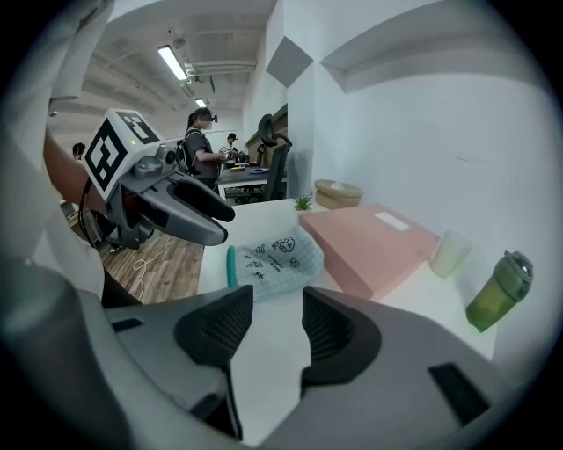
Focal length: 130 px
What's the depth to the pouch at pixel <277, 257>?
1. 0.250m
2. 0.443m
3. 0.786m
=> 1
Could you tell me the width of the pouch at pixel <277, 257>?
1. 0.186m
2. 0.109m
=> 2
